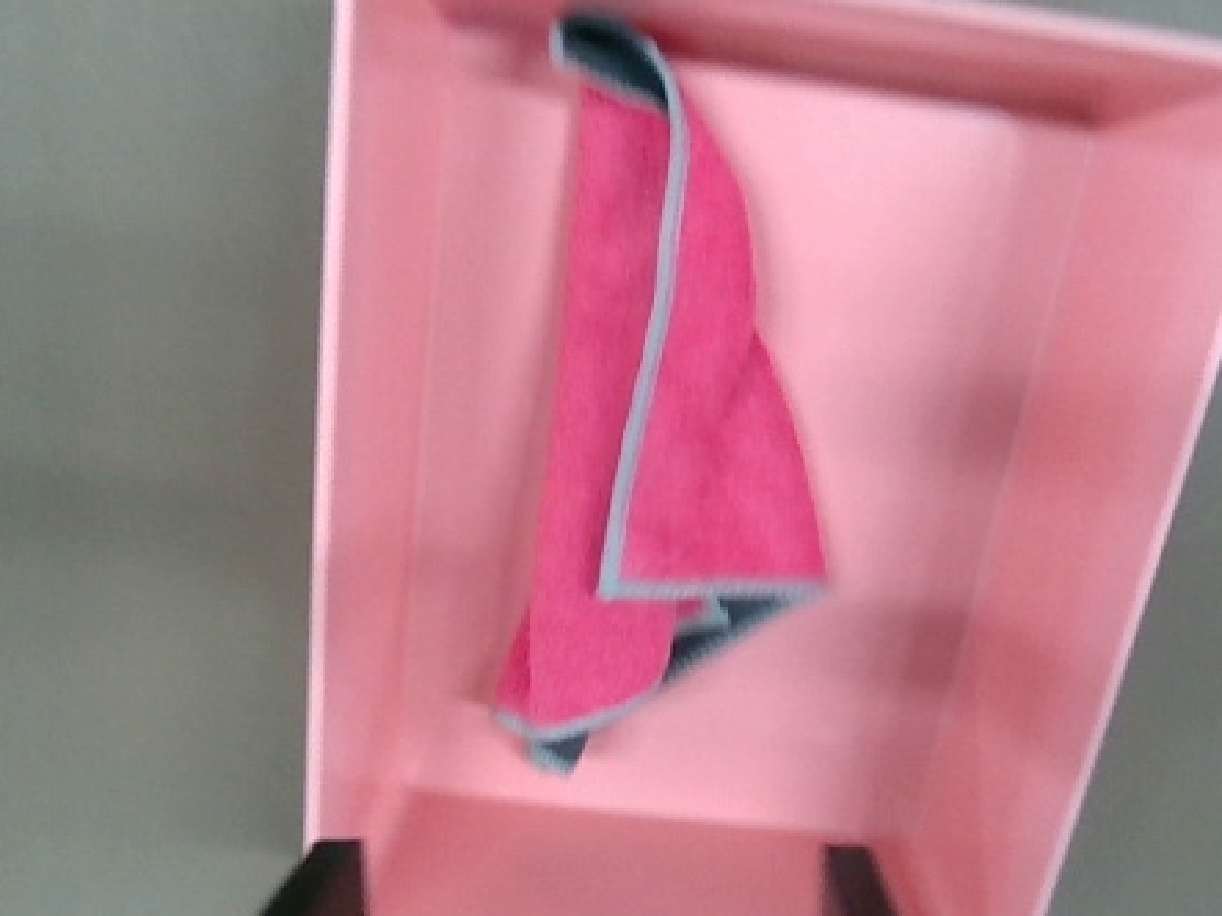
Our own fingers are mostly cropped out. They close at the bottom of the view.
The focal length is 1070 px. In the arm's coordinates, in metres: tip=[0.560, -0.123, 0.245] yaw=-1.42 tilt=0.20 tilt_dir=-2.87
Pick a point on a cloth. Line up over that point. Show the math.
Cloth: at (660, 404)
Where the gripper would land: (617, 483)
Error right in the picture ~ 0.016 m
Error up in the picture ~ 0.027 m
Picture right, in the arm's axes = (cos(yaw), sin(yaw)) = (cos(-1.42), sin(-1.42)) = (0.150, -0.989)
Picture up, in the arm's axes = (-sin(yaw), cos(yaw)) = (0.989, 0.150)
Move = error right * picture right + error up * picture up = 0.016 * (0.150, -0.989) + 0.027 * (0.989, 0.150) = (0.029, -0.012) m
Target = tip + move = (0.560, -0.123) + (0.029, -0.012) = (0.589, -0.135) m
Distance to move = sqrt(0.029**2 + (-0.012)**2) = 0.031 m
Lined up to begin with (within 0.02 m)? 0.031 >= 0.02, so no
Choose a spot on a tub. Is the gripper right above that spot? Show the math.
Tub: at (1176, 390)
Where the gripper would land: (617, 483)
Error right in the picture ~ 0.164 m
Error up in the picture ~ 0.041 m
Picture right, in the arm's axes = (cos(yaw), sin(yaw)) = (cos(-1.42), sin(-1.42)) = (0.150, -0.989)
Picture up, in the arm's axes = (-sin(yaw), cos(yaw)) = (0.989, 0.150)
Move = error right * picture right + error up * picture up = 0.164 * (0.150, -0.989) + 0.041 * (0.989, 0.150) = (0.065, -0.156) m
Target = tip + move = (0.560, -0.123) + (0.065, -0.156) = (0.625, -0.279) m
Distance to move = sqrt(0.065**2 + (-0.156)**2) = 0.169 m
Lined up (within 0.02 m)? 0.169 >= 0.02, so no
